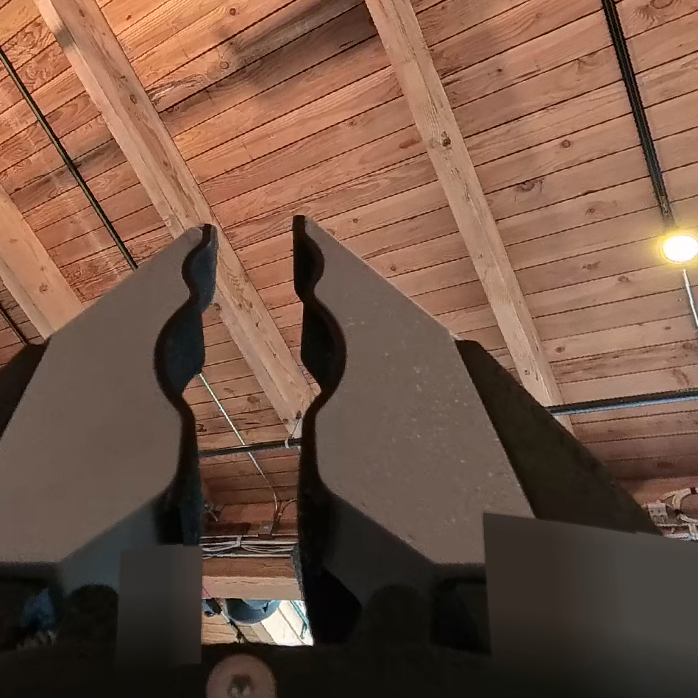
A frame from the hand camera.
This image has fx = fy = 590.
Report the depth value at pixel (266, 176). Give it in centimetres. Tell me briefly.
Roughly 269 cm from the viewpoint.
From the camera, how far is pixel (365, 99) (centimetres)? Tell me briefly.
Looks like 238 cm.
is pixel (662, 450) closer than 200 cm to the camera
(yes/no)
No
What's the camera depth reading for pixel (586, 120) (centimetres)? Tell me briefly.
Looks like 227 cm.
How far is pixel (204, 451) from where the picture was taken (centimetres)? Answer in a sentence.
I'd say 385 cm.
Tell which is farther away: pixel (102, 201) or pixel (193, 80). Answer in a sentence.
I think pixel (102, 201).
